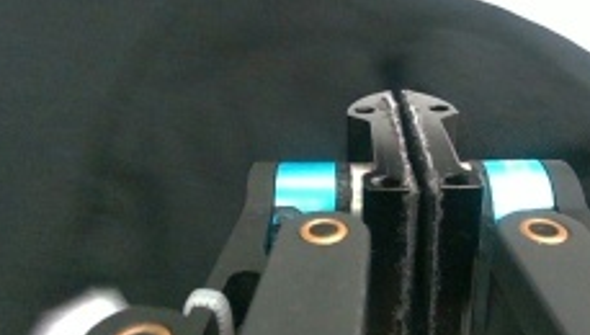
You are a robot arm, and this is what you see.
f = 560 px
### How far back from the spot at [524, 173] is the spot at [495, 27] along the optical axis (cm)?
The extra depth of the spot at [495, 27] over the spot at [524, 173] is 9.1cm.

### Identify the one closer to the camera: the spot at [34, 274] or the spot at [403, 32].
Looking at the spot at [34, 274] and the spot at [403, 32], what sits nearer the lens is the spot at [34, 274].

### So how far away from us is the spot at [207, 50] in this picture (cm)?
Seen from the camera, the spot at [207, 50] lies at a depth of 16.8cm.

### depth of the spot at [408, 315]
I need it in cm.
Measured from the camera, the spot at [408, 315] is 9.0cm away.

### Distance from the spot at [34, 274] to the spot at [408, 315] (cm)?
The spot at [408, 315] and the spot at [34, 274] sit about 9.0cm from each other.

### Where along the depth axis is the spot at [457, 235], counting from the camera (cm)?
Seen from the camera, the spot at [457, 235] lies at a depth of 8.3cm.

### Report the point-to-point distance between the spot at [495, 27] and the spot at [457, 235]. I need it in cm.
The distance separating the spot at [495, 27] and the spot at [457, 235] is roughly 11.6cm.

